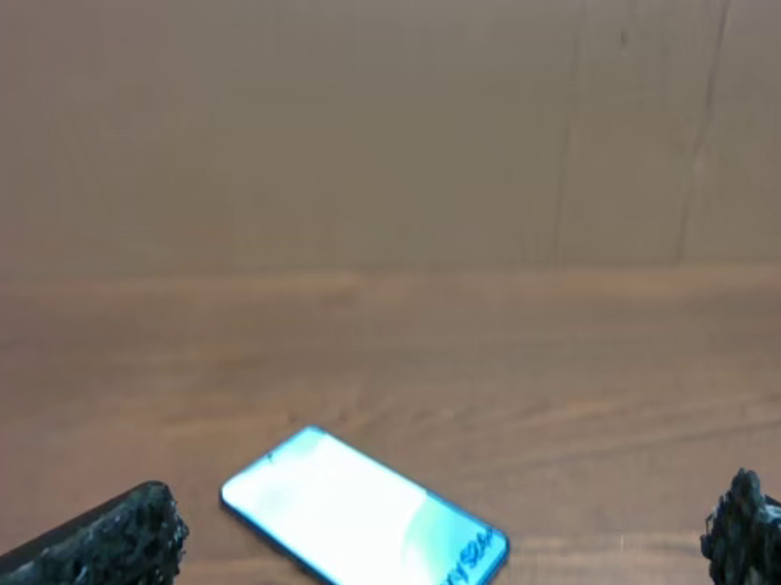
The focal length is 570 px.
TCP correction for the phone at (393, 547) ... left 31 mm and down 163 mm
